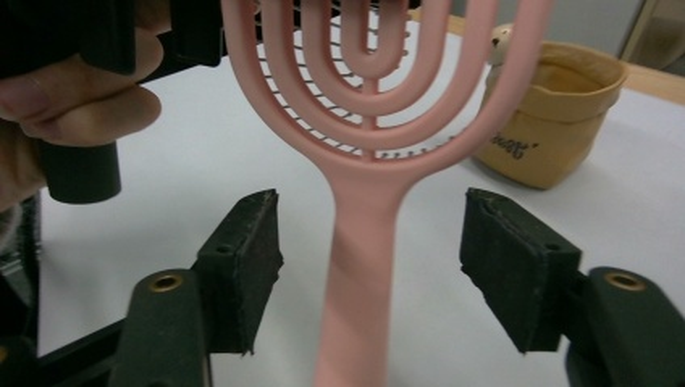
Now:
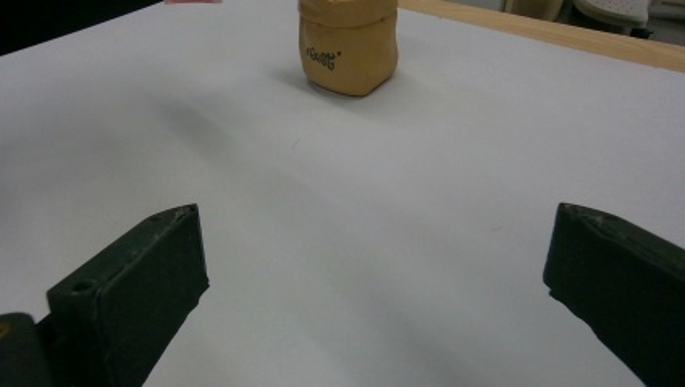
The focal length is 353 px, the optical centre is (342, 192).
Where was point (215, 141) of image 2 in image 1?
hidden
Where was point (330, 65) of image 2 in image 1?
[517, 154]
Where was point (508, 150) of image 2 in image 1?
out of view
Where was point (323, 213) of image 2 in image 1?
[529, 359]
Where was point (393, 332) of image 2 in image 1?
out of view
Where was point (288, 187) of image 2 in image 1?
[475, 308]
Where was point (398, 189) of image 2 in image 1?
hidden
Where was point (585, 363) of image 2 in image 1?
out of view
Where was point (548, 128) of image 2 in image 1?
out of view
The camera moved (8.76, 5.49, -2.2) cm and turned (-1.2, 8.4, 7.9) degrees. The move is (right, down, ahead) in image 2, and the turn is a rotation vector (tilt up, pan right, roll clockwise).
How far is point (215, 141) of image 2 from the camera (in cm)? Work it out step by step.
Match in image 1: hidden, so can't triangulate
Depth by eye ≈ 27.2 cm
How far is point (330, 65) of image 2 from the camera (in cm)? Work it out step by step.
Match in image 1: (517, 154)
Lens distortion: small
Without the rotation = (517, 154) rotated by (1.2, -8.4, -7.9) degrees = (450, 130)
Disparity in x = 450 − 330 = 120 px
Pixels from centre = 450 − 342 = 108 px
Depth = (focal length × move right − pixels from centre × move ahead) / disparity = (353 × 8.76 − 108 × (-2.2)) / 120 = (3092.28 − (-237.6)) / 120 = 3329.88 / 120 = 27.7 cm
